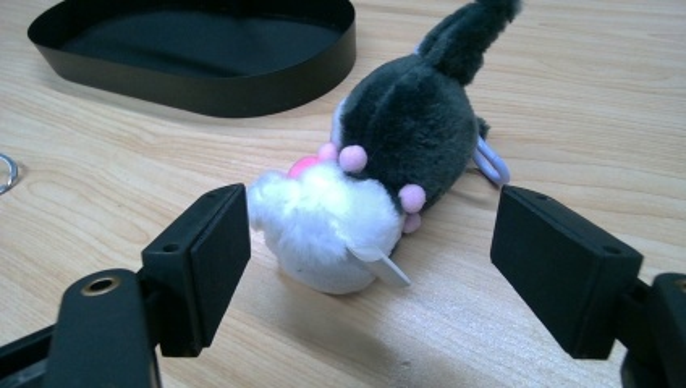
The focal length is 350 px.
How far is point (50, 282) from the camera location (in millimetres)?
163

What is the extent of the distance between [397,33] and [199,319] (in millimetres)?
290

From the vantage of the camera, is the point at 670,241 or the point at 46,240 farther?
the point at 46,240

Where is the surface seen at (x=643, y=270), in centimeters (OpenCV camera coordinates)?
(12.4, 3.1, 14.4)

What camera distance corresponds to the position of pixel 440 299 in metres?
0.143

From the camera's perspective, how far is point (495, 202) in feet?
0.563

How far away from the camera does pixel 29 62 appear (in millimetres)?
325

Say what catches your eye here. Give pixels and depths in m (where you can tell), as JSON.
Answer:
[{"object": "plush toy", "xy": [389, 177], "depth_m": 0.128}, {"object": "metal ring", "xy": [5, 173]}]

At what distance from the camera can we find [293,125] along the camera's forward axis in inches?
8.88

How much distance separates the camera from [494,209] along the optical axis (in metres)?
0.169

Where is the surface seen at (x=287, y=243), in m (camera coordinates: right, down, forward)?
(-0.019, 0.016, 0.120)

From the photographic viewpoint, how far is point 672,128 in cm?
19.6

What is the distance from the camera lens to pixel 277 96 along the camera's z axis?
8.88 inches

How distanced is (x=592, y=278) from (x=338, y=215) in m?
0.072

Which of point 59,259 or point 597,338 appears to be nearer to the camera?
point 597,338

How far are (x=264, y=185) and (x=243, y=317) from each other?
0.058m

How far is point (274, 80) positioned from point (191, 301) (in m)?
0.174

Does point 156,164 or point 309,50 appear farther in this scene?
point 309,50
